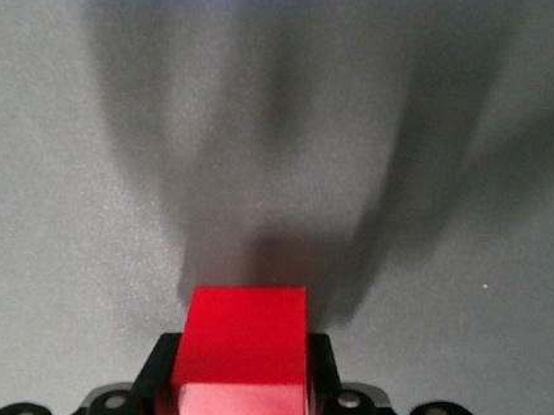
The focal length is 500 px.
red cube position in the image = (244, 365)
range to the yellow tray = can't see any yellow tray
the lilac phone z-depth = not visible
